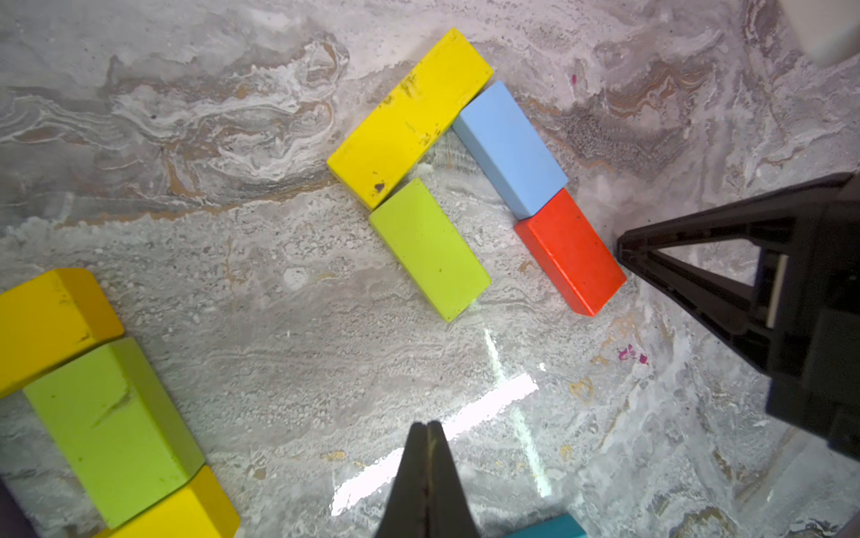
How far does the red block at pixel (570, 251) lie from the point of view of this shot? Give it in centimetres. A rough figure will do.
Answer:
The depth is 16 cm.
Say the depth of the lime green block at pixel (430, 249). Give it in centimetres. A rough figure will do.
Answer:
Close to 14 cm.
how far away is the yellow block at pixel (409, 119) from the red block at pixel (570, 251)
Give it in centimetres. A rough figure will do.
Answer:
~10 cm
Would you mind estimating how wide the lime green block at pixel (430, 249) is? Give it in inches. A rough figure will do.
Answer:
About 1 in, judging by the image.
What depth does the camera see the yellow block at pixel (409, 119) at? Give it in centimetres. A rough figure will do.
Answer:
It's 14 cm away.
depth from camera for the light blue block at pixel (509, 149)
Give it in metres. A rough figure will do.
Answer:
It's about 0.15 m away.
